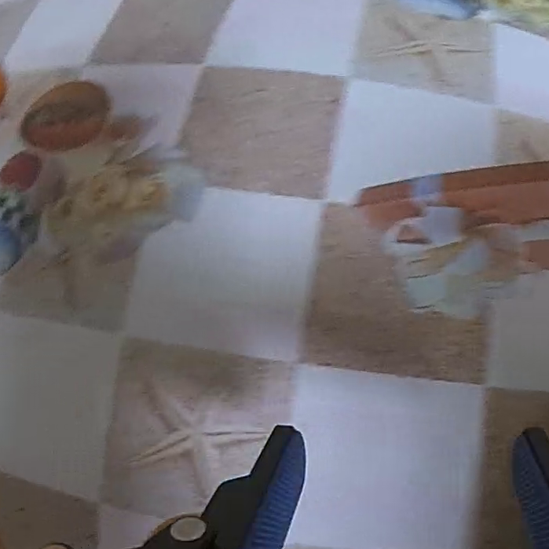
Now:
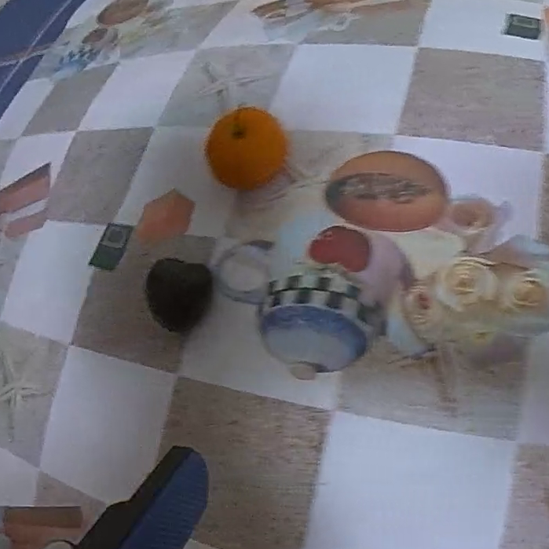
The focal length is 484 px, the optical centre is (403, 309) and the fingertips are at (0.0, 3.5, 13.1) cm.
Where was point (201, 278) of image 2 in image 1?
out of view
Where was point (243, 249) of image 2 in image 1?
out of view
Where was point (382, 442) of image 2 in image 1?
[21, 335]
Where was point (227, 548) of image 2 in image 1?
out of view
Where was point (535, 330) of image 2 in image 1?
[150, 228]
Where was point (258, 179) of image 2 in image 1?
out of view
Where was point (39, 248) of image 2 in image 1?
out of view
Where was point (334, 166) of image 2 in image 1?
[33, 100]
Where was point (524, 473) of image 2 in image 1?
[126, 366]
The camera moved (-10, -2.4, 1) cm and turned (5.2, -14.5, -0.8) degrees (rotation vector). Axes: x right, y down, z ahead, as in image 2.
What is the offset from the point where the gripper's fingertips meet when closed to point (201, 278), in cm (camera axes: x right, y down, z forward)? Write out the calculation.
Same point in image 1: out of view, so can't triangulate
Depth by eye: about 17.4 cm
Right of the camera: about -7.8 cm
Down from the camera: about -1.2 cm
Offset = (right, down, depth) - fingertips = (-7.8, -1.2, 17.4) - (0.0, 3.5, 13.1) = (-7.8, -4.7, 4.3) cm
If I closed now, would that point be between the fingertips? no
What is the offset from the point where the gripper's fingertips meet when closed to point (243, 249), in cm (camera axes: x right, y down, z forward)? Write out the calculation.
Same point in image 1: out of view, so can't triangulate
Depth by eye: about 19.6 cm
Right of the camera: about -6.8 cm
Down from the camera: about -2.5 cm
Offset = (right, down, depth) - fingertips = (-6.8, -2.5, 19.6) - (0.0, 3.5, 13.1) = (-6.8, -6.0, 6.5) cm
If I closed now, would that point be between the fingertips? no
